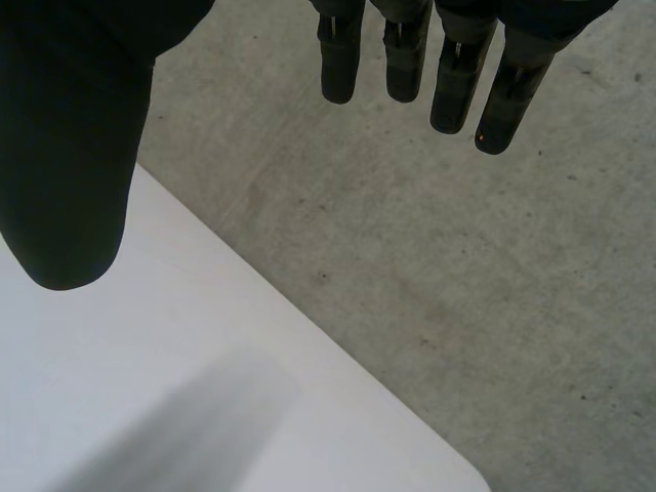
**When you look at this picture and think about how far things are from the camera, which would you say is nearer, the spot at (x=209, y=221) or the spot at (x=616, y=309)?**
The spot at (x=616, y=309).

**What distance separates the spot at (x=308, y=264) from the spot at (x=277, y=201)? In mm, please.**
124 millimeters.

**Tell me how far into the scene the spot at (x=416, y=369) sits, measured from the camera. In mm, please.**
687 millimeters.

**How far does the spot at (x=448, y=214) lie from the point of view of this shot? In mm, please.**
638 millimeters.

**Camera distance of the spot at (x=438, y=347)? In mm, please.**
672 millimeters.

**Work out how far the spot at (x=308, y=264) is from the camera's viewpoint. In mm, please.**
710 millimeters.

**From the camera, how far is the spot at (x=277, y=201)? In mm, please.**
709 millimeters.

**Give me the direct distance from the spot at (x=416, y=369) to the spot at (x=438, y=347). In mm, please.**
54 millimeters.

